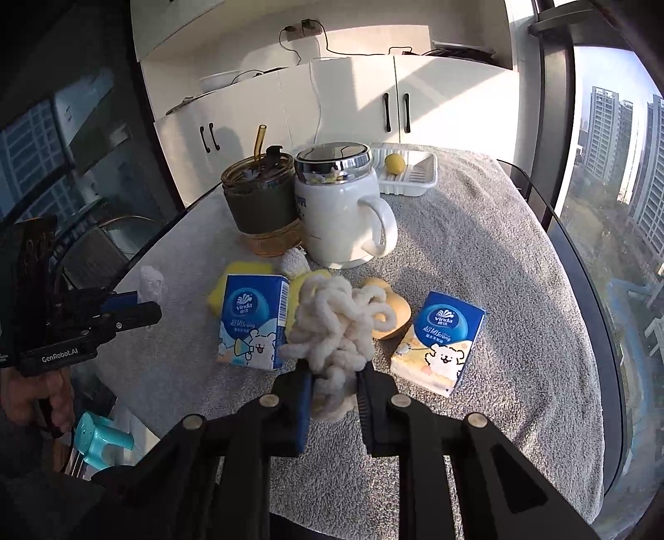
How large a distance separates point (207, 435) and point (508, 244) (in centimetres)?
36.3

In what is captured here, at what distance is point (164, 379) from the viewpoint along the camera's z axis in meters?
0.203

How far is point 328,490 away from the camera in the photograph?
131 mm

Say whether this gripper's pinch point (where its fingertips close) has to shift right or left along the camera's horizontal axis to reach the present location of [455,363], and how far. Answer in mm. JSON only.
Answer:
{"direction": "right", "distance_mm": 85}

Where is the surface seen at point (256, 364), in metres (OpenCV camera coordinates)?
(-0.059, 0.058, 0.185)

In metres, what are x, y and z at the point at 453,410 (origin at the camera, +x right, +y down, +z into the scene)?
(0.090, 0.091, 0.159)

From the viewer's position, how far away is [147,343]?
237mm

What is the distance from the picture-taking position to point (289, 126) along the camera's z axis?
0.763m

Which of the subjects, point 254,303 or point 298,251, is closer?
point 254,303

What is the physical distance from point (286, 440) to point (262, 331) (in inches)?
5.23

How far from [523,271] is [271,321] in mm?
281

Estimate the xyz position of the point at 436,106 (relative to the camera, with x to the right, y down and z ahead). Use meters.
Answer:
(0.309, -0.542, 0.571)

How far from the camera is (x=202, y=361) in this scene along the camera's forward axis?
21.5 cm

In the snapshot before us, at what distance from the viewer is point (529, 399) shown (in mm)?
145

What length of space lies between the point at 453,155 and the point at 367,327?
634 millimetres

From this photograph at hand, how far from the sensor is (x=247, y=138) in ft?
2.742

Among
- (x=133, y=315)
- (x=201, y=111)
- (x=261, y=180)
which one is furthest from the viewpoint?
(x=201, y=111)

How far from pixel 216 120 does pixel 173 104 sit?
1.148 feet

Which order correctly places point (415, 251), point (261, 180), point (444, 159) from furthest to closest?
point (444, 159) → point (415, 251) → point (261, 180)

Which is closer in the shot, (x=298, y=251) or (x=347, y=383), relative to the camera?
(x=347, y=383)

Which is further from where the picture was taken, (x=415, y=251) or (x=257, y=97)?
(x=257, y=97)

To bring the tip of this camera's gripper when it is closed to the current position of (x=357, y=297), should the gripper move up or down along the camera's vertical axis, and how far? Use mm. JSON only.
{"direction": "up", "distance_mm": 33}

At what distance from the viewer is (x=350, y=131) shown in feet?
2.372

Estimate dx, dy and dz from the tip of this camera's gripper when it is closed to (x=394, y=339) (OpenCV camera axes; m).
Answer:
(0.051, 0.007, 0.079)

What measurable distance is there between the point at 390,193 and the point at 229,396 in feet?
1.216

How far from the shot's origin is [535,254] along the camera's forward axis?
0.851ft

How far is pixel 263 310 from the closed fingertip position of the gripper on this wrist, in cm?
8.7
